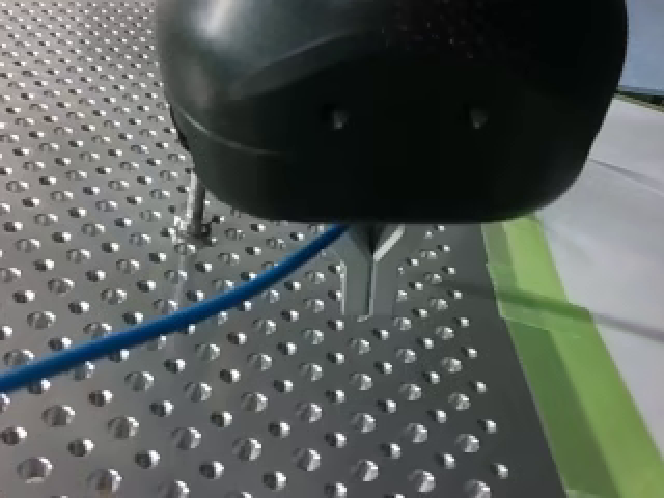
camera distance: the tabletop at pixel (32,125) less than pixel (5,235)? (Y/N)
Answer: N
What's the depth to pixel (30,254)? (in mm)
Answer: 254
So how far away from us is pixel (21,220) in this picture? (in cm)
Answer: 26.9
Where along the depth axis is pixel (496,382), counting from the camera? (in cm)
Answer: 26.4
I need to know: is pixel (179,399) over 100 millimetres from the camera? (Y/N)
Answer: Y
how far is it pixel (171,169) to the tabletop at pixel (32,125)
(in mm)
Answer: 76
